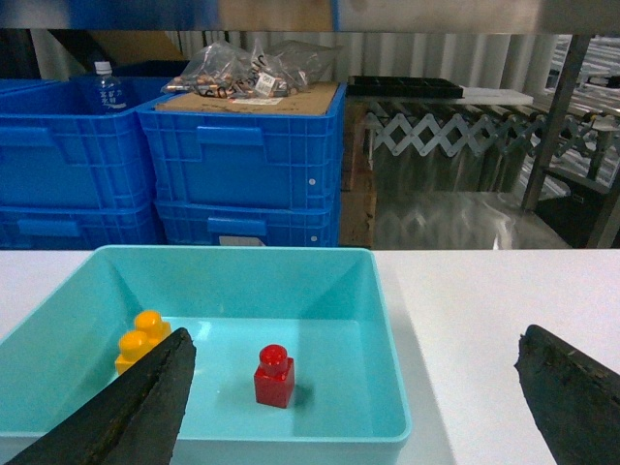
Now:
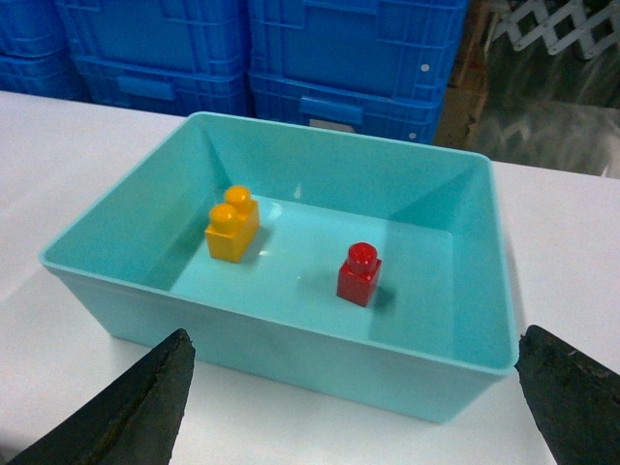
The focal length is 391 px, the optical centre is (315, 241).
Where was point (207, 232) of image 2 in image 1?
[117, 362]
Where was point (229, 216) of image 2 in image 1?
[139, 342]
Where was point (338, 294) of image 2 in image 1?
[258, 400]
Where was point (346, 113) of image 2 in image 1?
[251, 227]
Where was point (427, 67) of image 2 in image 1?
[314, 181]
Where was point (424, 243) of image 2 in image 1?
[335, 334]
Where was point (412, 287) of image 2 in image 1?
[328, 379]
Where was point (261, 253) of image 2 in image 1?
hidden
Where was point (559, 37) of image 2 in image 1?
[424, 142]
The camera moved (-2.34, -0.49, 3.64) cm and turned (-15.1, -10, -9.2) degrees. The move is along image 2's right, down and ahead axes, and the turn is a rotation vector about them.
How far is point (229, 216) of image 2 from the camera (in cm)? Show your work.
Match in image 1: (139, 342)
Lens distortion: small
With the camera's turn undone = (139, 342) rotated by (15.1, 10, 9.2) degrees = (214, 213)
Shift in x = 214 - 229 = -15 px
Pixels from centre = 214 - 315 = -101 px
Depth = (focal length * move right - pixels from centre * move ahead) / shift = (391 * (-2.34) - (-101) * 3.64) / (-15) = (-914.94 - (-367.64)) / (-15) = -547.3 / (-15) = 36.5 cm
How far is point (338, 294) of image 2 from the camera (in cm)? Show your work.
Match in image 1: (258, 400)
Lens distortion: small
With the camera's turn undone = (258, 400) rotated by (15.1, 10, 9.2) degrees = (313, 283)
Shift in x = 313 - 338 = -25 px
Pixels from centre = 313 - 315 = -2 px
Depth = (focal length * move right - pixels from centre * move ahead) / shift = (391 * (-2.34) - (-2) * 3.64) / (-25) = (-914.94 - (-7.28)) / (-25) = -907.66 / (-25) = 36.3 cm
